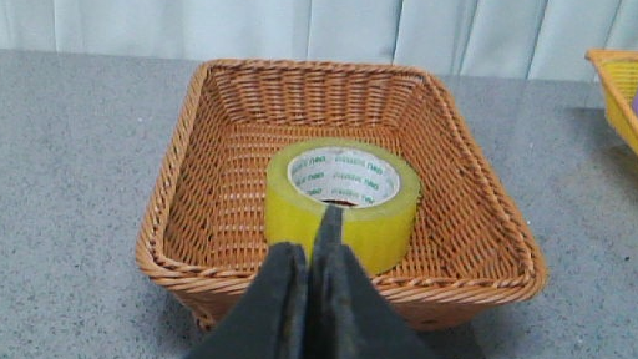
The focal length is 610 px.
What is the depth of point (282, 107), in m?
0.623
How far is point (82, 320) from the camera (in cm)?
38.2
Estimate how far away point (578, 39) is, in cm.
81.3
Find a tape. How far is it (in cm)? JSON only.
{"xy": [347, 172], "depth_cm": 47.7}
